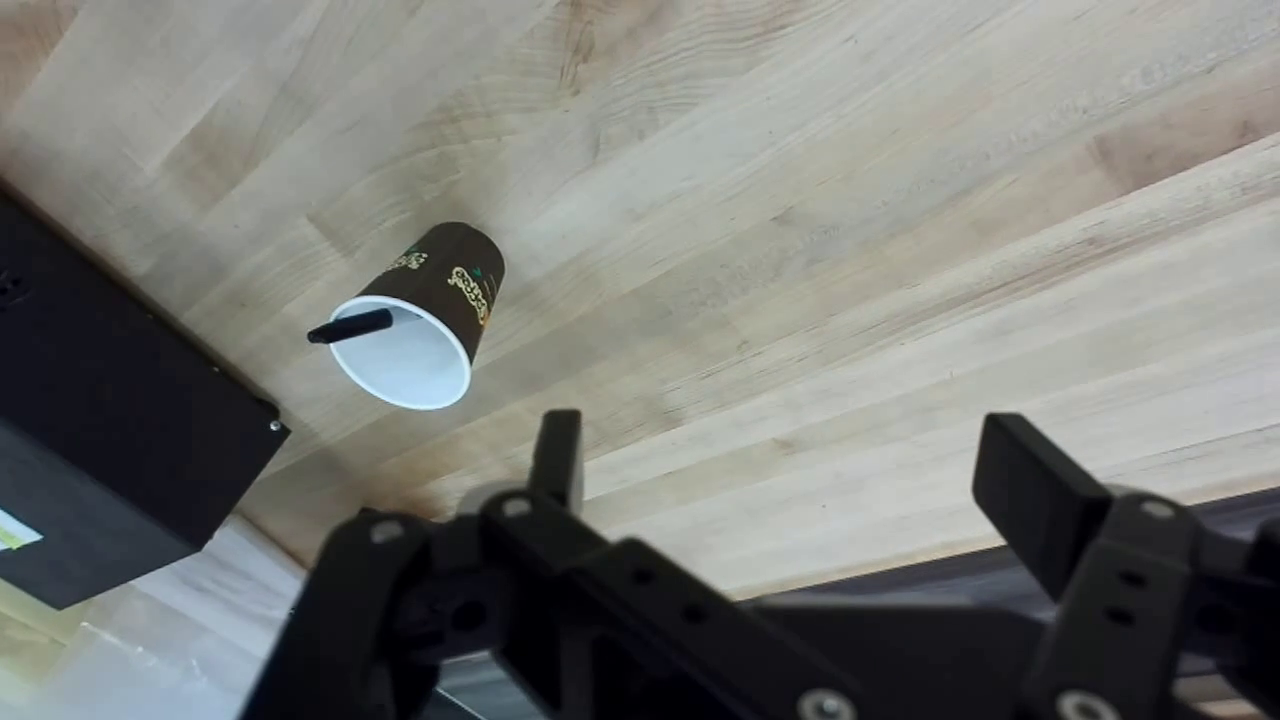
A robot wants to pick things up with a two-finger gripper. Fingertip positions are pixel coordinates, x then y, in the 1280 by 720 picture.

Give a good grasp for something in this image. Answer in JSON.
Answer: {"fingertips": [[371, 350], [375, 256]]}

